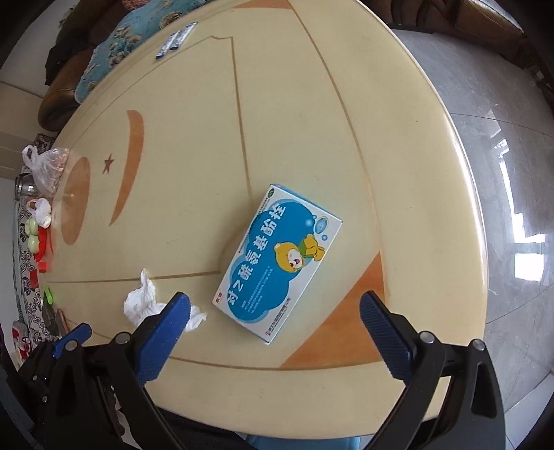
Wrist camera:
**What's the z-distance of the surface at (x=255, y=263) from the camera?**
15.7 cm

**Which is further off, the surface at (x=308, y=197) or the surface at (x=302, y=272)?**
the surface at (x=308, y=197)

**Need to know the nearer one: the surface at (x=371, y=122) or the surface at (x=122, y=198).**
the surface at (x=371, y=122)

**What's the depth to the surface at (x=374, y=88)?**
15.6 cm

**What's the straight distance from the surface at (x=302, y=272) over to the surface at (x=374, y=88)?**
18.7 cm

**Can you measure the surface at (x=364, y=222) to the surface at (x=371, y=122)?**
9.2 cm

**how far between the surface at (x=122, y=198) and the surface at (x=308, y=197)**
24.8 cm

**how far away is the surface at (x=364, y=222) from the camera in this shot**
15.8 cm

